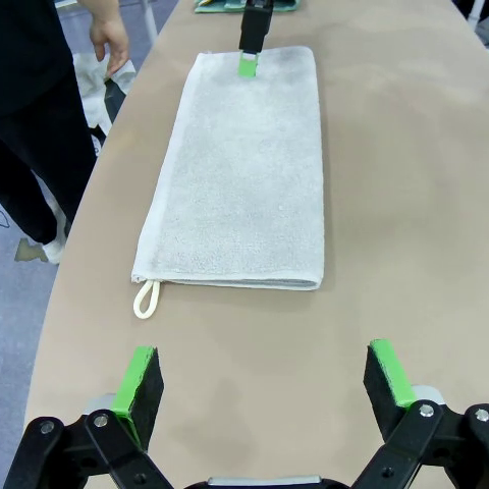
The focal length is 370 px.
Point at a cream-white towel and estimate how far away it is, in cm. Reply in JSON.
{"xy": [242, 172], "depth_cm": 39.0}
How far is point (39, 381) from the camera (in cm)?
28.9
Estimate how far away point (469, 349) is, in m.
0.293
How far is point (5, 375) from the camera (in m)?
1.133
